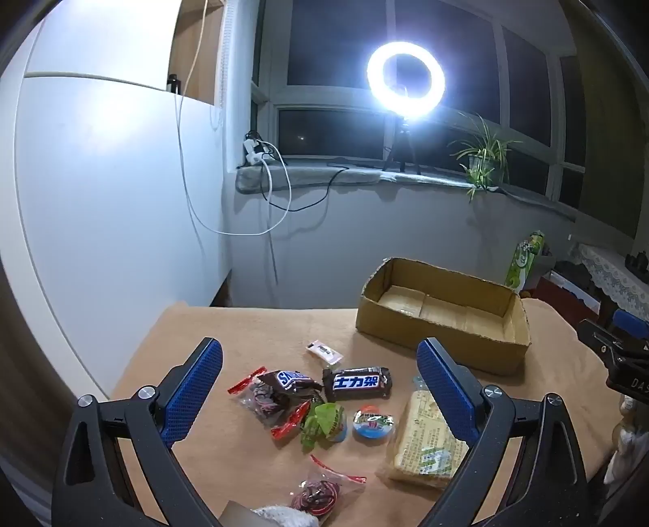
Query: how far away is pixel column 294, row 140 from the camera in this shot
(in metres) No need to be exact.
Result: 1.34 m
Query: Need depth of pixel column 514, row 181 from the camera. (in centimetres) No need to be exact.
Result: 140 cm
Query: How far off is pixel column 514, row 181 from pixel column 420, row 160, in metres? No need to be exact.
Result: 0.87 m
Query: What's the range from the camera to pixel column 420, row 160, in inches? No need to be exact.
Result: 54 in
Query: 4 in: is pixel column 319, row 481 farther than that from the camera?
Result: yep
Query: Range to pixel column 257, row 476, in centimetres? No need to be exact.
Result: 16 cm
